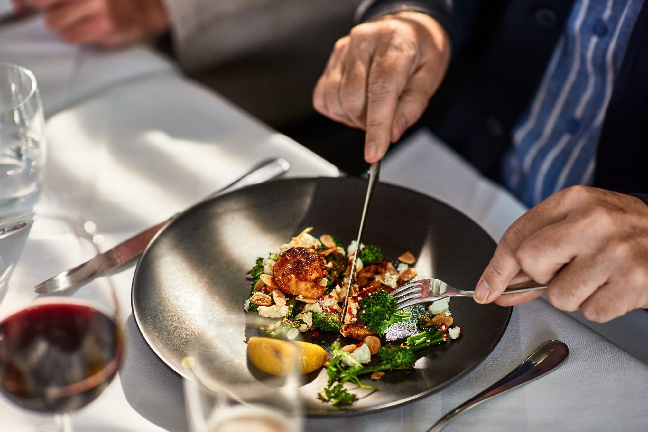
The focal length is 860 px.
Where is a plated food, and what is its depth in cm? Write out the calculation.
Position in the image: (320, 303)
Endpoints: (251, 277), (455, 338)
Apparent size = √((455 − 251)² + (338 − 277)²) = 213 px
Physical size ≈ 16.0 cm
Distance from the camera = focal length × physical size / apparent size = 860 × 16.0 / 213 = 64.6 cm
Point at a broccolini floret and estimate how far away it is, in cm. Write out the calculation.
Position in the image: (341, 377)
Endpoints: (339, 341), (339, 406)
Apparent size = 406 − 341 = 65 px
Physical size ≈ 4.4 cm
Distance from the camera = focal length × physical size / apparent size = 860 × 4.4 / 65 = 58.2 cm
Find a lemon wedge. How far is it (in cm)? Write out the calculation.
Position in the image: (284, 355)
Endpoints: (247, 352), (325, 359)
Apparent size = √((325 − 247)² + (359 − 352)²) = 78 px
Physical size ≈ 5.0 cm
Distance from the camera = focal length × physical size / apparent size = 860 × 5.0 / 78 = 55.1 cm
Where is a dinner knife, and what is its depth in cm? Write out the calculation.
Position in the image: (147, 235)
Endpoints: (36, 292), (285, 159)
Apparent size = √((285 − 36)² + (292 − 159)²) = 282 px
Physical size ≈ 23.1 cm
Distance from the camera = focal length × physical size / apparent size = 860 × 23.1 / 282 = 70.4 cm
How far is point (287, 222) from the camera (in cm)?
73.4
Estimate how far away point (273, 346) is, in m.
0.54
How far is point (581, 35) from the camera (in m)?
0.87
